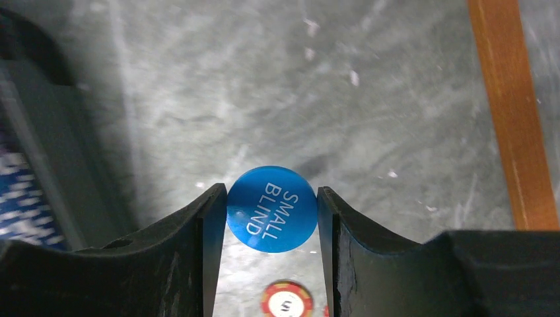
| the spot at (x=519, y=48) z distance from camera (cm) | 14.6 |
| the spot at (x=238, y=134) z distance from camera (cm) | 19.6 |
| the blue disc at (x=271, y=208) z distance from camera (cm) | 14.5 |
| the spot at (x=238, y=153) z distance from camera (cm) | 19.9 |
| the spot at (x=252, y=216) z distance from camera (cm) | 14.6 |
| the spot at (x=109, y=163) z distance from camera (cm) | 21.1 |
